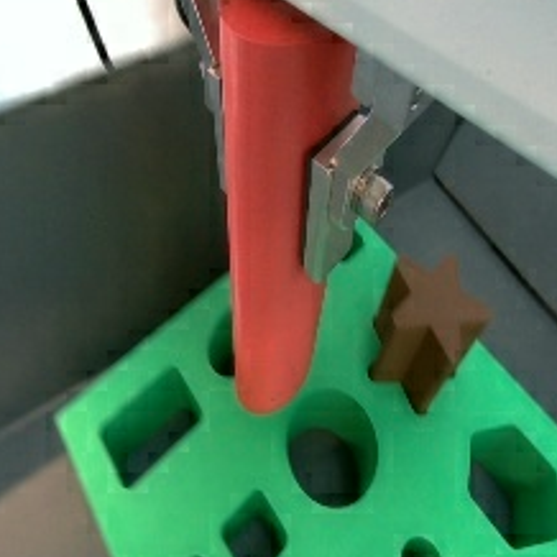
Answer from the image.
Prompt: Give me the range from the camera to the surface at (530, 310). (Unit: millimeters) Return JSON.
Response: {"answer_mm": 341}

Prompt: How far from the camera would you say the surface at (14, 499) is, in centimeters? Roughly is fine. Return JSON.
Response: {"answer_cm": 25}

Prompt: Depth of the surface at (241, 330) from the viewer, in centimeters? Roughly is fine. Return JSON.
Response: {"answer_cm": 18}

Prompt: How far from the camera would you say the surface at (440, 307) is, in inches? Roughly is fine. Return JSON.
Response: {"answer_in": 8}

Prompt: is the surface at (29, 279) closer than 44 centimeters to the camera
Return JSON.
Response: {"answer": true}

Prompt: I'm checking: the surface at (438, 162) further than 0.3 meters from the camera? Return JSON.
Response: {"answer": true}

